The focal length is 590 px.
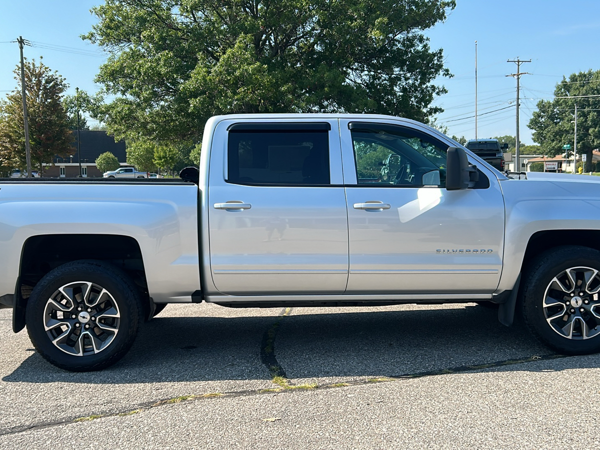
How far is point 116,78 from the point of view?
22706 millimetres

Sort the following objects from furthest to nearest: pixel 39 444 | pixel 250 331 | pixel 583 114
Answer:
pixel 583 114, pixel 250 331, pixel 39 444

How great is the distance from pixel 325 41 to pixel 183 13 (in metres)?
5.60

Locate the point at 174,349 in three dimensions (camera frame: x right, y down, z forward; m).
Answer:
(-1.11, 1.10, 5.14)

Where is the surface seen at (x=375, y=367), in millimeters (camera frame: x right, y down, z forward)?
(584, 1105, 4559)

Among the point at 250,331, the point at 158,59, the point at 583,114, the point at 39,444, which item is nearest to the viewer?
the point at 39,444

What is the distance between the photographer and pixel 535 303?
186 inches

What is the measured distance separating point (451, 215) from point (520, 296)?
0.92 meters

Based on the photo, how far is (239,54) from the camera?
19.6 metres

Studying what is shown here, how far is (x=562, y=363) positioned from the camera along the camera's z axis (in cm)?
457

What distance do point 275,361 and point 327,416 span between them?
1.18 metres

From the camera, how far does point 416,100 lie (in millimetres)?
24429

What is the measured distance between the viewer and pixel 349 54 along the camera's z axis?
22.9 meters

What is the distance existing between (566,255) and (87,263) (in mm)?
3830

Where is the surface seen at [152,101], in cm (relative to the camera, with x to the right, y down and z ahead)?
(-569, -476, 2241)

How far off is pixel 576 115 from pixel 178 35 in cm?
5928

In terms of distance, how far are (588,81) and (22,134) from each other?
63.8 m

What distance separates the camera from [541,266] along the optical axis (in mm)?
4739

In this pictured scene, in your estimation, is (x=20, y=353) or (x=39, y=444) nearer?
(x=39, y=444)

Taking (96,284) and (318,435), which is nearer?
(318,435)

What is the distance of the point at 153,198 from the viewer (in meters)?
4.57

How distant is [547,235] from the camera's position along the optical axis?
497 cm
